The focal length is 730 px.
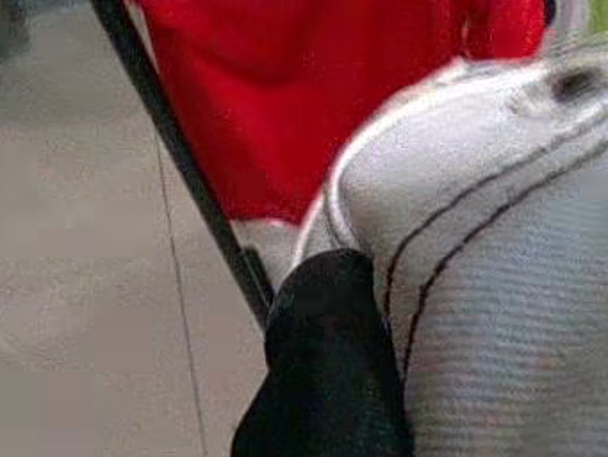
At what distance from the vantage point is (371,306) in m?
0.071

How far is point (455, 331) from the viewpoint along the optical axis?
0.062 meters

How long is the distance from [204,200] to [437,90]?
2.100 feet

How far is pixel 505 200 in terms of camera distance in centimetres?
7.4

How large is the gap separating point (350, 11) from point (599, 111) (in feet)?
1.587

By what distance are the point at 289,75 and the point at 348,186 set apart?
0.553 m

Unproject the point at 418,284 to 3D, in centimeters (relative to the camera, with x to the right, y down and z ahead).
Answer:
(1.1, 0.5, 6.8)

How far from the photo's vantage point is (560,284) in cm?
6.2

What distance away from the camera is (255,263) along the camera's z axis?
0.842m

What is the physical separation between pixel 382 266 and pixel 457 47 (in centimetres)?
47.0

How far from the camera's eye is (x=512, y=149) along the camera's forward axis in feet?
0.293

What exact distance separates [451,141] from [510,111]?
11 millimetres

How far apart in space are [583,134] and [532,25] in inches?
16.74

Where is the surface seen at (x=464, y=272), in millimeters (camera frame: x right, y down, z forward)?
(15, 4, 65)

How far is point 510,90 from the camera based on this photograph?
10.9 cm

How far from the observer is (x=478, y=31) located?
492mm

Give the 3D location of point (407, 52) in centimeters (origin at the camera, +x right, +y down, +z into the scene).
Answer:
(7.9, -13.3, 55.0)

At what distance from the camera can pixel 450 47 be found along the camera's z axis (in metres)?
0.519
